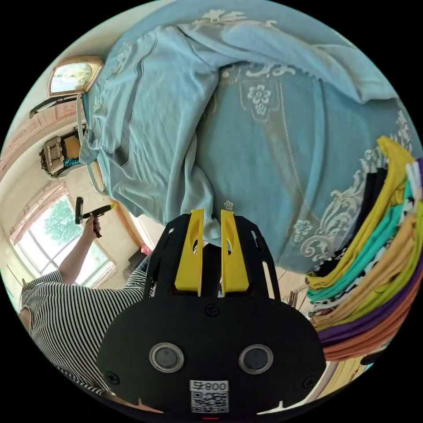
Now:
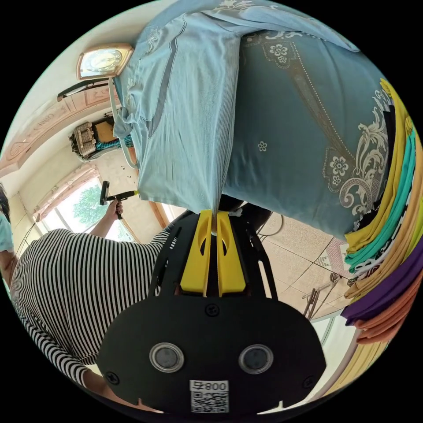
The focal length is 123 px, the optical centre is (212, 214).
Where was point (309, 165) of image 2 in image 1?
[274, 225]
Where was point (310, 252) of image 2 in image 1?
hidden
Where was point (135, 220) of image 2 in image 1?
[107, 238]
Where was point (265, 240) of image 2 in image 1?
hidden
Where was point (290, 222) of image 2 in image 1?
hidden
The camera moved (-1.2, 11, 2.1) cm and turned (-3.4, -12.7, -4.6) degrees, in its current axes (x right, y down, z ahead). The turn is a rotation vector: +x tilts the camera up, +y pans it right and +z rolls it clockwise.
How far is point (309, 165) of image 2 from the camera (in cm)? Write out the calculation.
Match in image 1: (274, 225)
Lens distortion: too large to triangulate
Depth ~ 17.1 cm
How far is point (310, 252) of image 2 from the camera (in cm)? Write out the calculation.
Match in image 1: hidden, so can't triangulate
Depth ~ 72.7 cm
